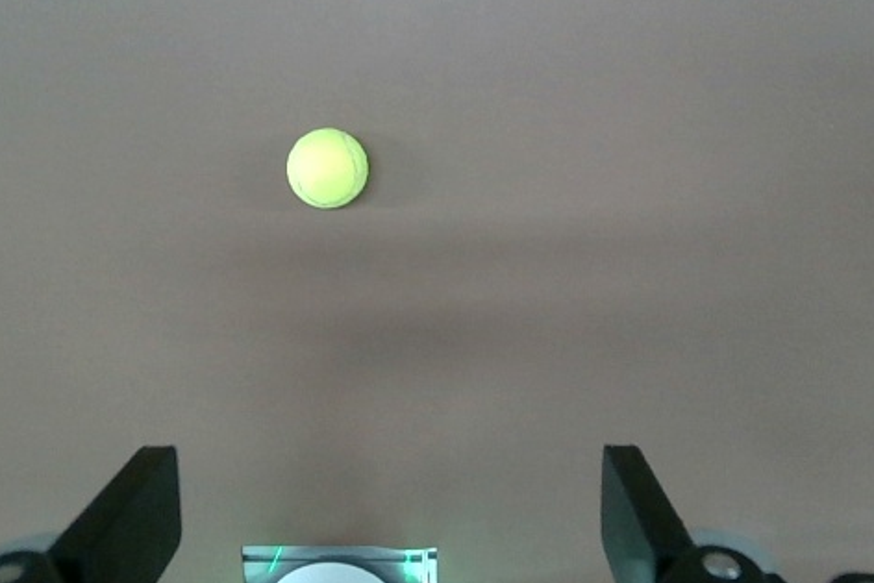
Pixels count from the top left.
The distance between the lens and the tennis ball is 58.3 centimetres.
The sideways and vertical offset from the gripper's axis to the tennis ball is 8.0 centimetres left and 4.8 centimetres up.
